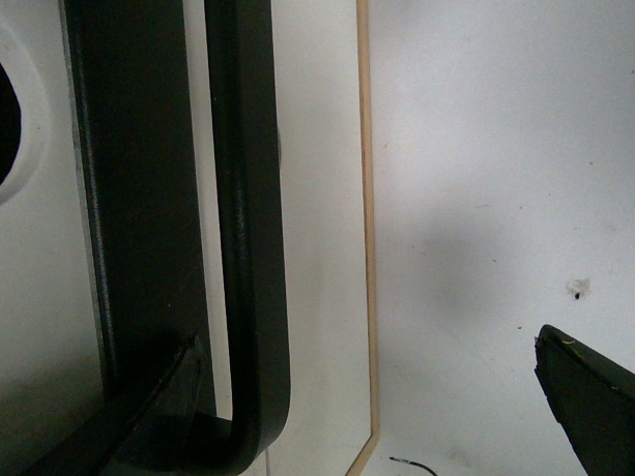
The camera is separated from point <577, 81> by 18 cm.
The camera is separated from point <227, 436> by 9 cm.
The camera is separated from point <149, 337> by 9 cm.
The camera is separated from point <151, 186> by 9 cm.
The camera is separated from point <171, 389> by 8 cm.
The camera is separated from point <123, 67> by 8 cm.
